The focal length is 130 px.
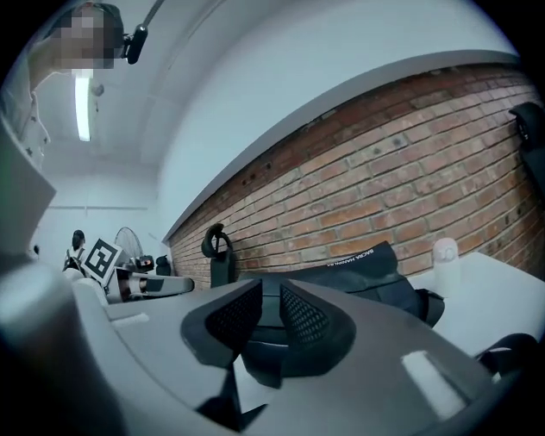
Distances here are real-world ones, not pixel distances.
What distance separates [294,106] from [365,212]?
17.92 inches

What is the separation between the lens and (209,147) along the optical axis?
0.744 meters

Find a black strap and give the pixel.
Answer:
(514, 347)

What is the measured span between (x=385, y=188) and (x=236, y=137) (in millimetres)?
667

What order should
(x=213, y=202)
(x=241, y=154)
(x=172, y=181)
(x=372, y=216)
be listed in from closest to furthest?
(x=372, y=216)
(x=241, y=154)
(x=213, y=202)
(x=172, y=181)

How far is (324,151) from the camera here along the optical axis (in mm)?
468

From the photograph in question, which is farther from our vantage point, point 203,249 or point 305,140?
point 203,249

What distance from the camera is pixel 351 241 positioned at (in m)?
0.419

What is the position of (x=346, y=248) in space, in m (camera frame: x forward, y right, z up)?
(0.430, 0.268, -0.112)

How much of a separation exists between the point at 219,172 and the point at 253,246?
1.461ft

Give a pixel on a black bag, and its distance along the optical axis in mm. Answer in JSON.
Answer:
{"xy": [368, 274], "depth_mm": 154}

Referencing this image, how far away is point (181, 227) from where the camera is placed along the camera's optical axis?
4.891 feet

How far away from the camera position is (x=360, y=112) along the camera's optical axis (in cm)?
36.4

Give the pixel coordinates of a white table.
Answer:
(504,290)

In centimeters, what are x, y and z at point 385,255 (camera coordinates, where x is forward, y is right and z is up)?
(16.1, 17.7, -5.9)

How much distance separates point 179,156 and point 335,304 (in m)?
1.676

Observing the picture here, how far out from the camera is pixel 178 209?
1.131 metres

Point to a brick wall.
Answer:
(410, 171)

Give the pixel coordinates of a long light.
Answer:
(82,102)

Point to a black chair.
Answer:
(216, 248)

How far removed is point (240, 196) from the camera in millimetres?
768

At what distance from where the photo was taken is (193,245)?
4.085 feet

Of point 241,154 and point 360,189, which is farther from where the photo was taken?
point 241,154
